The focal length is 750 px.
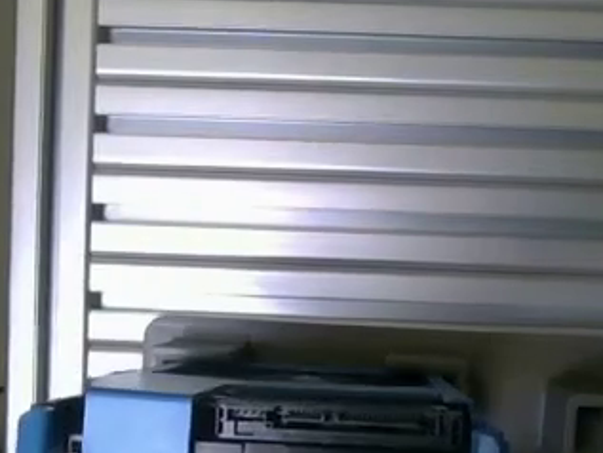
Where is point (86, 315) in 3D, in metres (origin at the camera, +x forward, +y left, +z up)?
(0.348, 0.098, -0.041)

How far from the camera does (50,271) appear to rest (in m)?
0.35

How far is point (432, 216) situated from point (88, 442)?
0.20 meters

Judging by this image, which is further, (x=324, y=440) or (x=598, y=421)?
(x=598, y=421)

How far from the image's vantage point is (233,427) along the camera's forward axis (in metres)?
0.18

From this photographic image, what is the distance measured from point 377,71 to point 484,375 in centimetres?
14.3

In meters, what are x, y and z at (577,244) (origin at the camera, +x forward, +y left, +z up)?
(0.323, -0.123, -0.008)

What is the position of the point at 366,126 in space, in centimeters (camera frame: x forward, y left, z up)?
(33.8, -2.9, 4.4)

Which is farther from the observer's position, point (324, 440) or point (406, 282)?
point (406, 282)

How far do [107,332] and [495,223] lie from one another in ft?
0.60

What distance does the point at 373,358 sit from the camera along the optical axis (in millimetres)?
324

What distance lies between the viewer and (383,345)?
0.33 metres

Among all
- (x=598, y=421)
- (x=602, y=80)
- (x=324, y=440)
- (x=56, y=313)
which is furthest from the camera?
(x=56, y=313)

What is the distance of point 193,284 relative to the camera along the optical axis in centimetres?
34.2

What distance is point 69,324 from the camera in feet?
1.14

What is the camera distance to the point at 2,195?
1212 mm

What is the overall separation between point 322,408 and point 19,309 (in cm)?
21.5

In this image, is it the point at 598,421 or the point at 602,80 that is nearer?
the point at 598,421

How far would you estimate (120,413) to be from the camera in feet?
0.59

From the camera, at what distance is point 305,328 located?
331mm

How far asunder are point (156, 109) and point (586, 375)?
226mm

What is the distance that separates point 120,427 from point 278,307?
0.532ft

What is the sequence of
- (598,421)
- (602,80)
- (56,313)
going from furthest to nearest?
(56,313) → (602,80) → (598,421)
